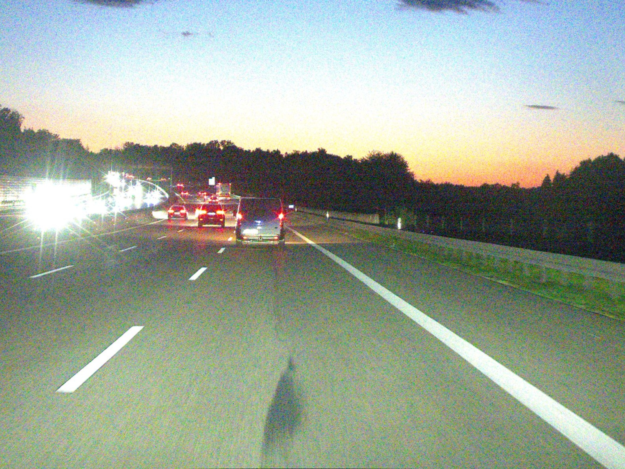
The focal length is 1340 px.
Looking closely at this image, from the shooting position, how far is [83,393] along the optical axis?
11.0 metres

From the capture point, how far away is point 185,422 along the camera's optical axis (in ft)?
31.6

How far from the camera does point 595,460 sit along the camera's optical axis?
8.39 metres

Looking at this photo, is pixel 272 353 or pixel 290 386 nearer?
pixel 290 386

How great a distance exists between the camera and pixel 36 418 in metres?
9.67

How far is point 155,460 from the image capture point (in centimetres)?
825

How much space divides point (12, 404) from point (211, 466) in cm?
286

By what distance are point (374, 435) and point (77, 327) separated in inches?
339

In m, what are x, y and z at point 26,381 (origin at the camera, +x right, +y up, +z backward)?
(-2.52, -1.29, -11.76)

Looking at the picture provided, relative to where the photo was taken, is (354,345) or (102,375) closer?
(102,375)

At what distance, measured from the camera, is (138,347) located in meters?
14.7

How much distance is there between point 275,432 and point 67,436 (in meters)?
1.42

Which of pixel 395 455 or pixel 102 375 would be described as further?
pixel 102 375

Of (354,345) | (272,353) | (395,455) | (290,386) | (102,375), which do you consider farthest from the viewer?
(354,345)

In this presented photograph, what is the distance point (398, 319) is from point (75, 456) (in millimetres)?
11149

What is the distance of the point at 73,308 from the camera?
2020 cm

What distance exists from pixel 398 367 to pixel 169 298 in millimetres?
10085

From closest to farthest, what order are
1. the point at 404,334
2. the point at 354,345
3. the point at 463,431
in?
the point at 463,431 < the point at 354,345 < the point at 404,334

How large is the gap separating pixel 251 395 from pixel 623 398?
311 centimetres

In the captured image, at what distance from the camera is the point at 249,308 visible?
68.9ft

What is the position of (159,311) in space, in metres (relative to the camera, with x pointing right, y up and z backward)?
(-2.27, -1.14, -19.83)

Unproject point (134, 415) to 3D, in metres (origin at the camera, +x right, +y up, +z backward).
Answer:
(-1.32, -1.34, -9.95)

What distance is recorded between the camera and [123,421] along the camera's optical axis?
9.81m
